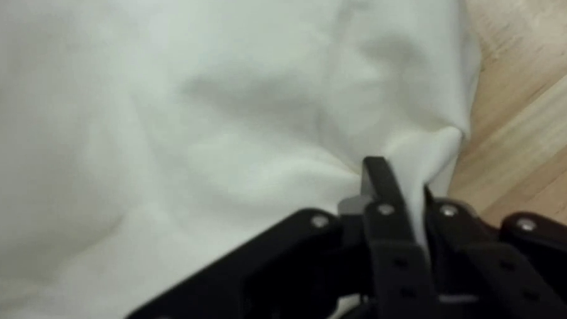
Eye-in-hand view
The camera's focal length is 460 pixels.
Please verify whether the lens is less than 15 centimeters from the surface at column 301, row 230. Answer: Yes
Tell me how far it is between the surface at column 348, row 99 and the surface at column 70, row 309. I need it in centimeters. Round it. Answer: 16 centimeters
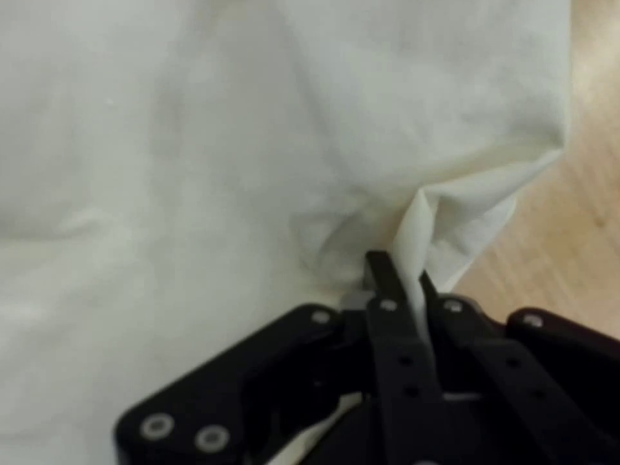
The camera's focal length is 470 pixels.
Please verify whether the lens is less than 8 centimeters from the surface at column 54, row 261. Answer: No
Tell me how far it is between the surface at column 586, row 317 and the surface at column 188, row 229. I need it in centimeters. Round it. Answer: 18 centimeters
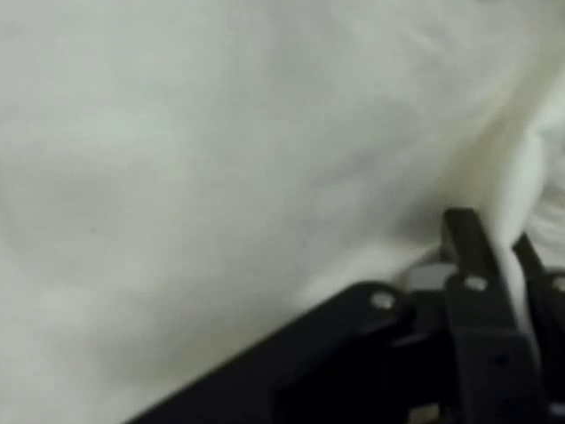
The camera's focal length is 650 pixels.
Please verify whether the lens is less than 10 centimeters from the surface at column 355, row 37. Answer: No
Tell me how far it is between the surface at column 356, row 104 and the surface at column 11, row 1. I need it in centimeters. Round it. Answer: 10 centimeters
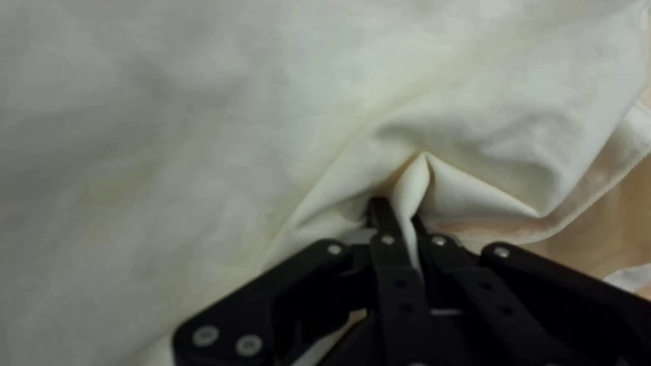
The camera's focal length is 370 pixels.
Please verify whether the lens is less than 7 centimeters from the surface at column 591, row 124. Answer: No
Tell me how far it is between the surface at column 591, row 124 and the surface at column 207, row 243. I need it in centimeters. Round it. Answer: 18 centimeters
